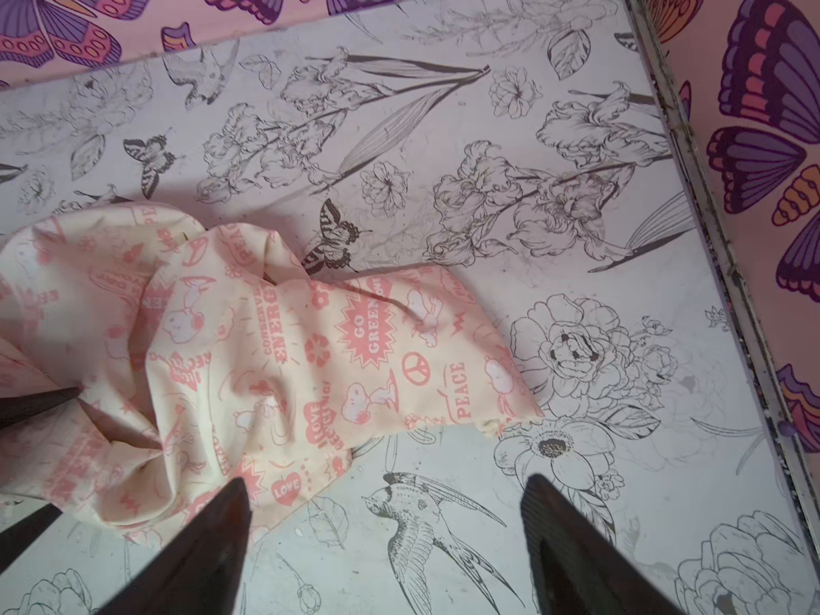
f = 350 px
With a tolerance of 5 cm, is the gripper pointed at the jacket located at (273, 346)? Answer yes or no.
no
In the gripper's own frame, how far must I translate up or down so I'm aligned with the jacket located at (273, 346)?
down by 7.3 cm
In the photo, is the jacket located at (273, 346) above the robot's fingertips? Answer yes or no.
yes
